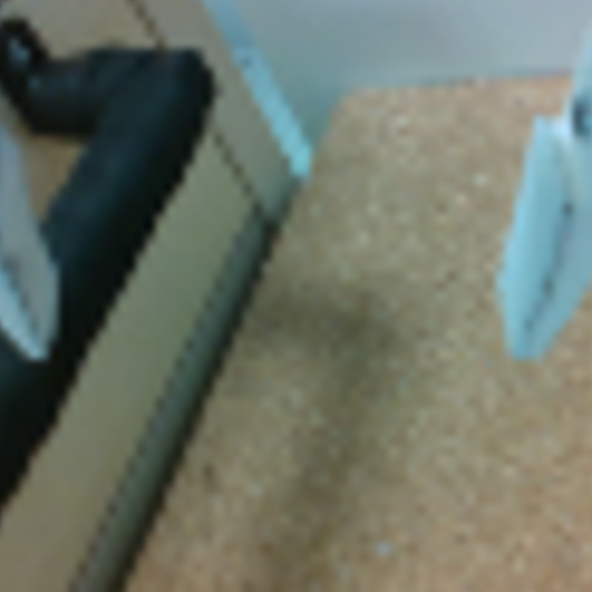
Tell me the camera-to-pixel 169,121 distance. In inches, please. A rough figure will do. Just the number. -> 13
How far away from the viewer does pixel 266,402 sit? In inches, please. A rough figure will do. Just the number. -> 17
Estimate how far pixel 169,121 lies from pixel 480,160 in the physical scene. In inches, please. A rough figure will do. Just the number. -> 8
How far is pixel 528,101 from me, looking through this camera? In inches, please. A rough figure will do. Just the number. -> 19
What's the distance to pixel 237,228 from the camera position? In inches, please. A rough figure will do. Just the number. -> 20
